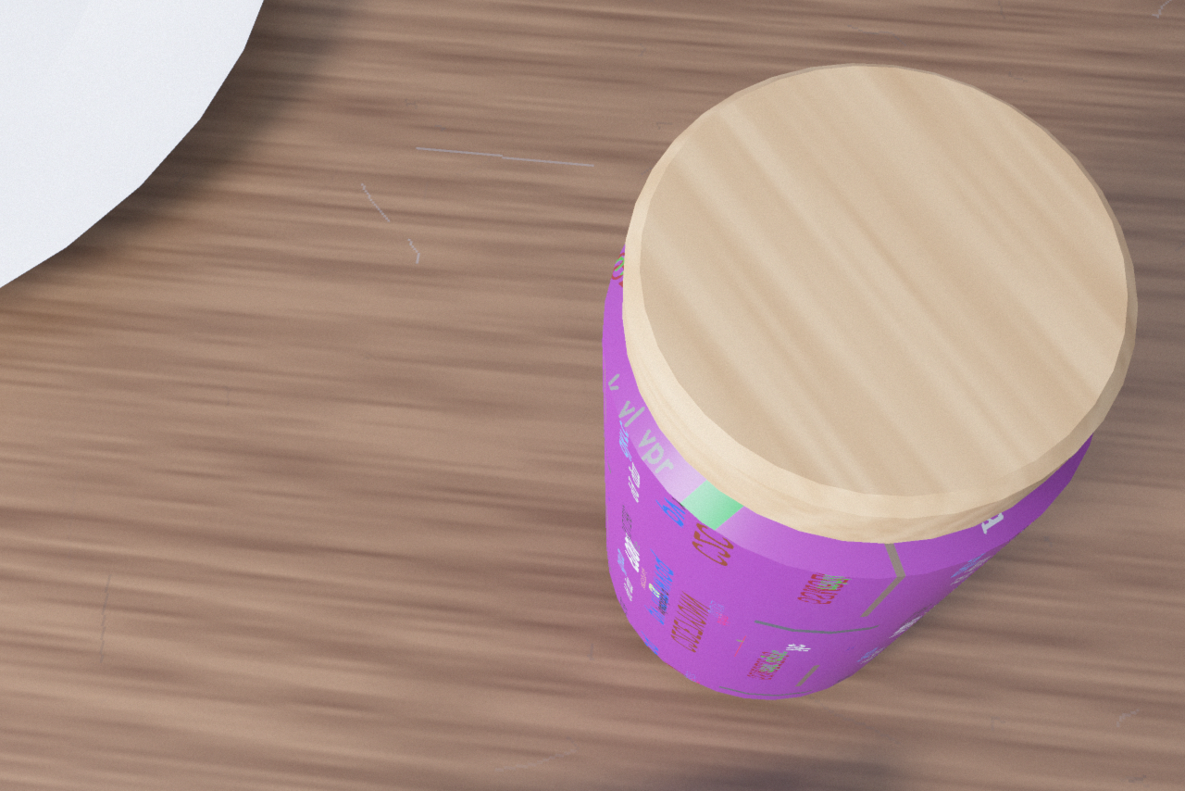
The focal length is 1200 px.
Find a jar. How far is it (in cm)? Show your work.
Pixel: (846, 366)
Edge pixels: (657, 162), (993, 555)
Apparent size = sqrt((993 - 657)^2 + (555 - 162)^2) = 517 px
Real size: about 6.6 cm
Depth = focal length * real size / apparent size = 1200 * 6.6 / 517 = 15.3 cm
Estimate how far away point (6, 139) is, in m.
0.311
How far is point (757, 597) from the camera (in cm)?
17.4
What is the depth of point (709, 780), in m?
0.255
